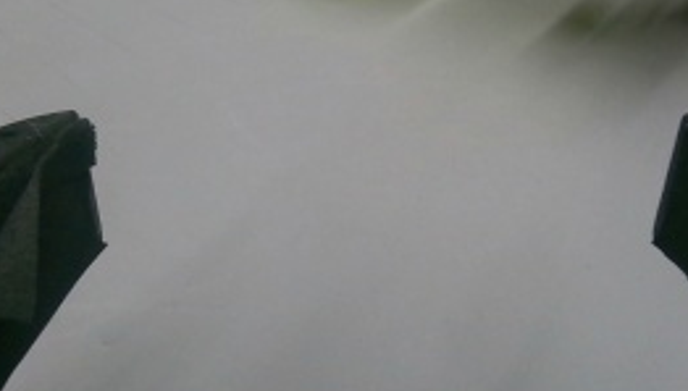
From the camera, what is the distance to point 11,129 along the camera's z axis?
0.254 ft

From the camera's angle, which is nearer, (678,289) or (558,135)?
(678,289)

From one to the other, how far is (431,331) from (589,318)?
4.7cm

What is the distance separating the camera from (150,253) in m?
0.179

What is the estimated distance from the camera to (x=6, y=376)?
0.067m

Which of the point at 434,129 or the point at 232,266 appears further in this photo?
the point at 434,129

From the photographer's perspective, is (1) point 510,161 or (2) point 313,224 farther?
(1) point 510,161

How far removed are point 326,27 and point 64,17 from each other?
5.05 inches

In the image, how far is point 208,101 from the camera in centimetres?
23.0

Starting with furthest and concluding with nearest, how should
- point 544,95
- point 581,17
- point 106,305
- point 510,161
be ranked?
point 581,17 > point 544,95 > point 510,161 > point 106,305

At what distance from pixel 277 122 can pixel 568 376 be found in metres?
0.135

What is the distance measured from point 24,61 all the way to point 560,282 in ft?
0.769

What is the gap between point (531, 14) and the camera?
0.921ft

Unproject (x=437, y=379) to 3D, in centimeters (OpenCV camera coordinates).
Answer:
(2.5, 4.9, 15.3)

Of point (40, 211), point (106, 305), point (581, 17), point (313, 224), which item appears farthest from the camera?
point (581, 17)

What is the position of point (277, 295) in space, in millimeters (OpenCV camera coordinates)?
(-20, 29, 170)

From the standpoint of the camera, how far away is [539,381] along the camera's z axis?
0.153 meters

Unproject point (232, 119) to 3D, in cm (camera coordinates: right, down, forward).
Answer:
(-4.4, -3.0, 22.3)

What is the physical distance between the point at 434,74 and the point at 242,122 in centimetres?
8.5

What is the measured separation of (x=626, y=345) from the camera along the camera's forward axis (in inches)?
6.30

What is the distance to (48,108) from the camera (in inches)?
8.89

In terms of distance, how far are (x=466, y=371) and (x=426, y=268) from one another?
3.4 cm

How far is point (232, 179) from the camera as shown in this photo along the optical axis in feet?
0.659
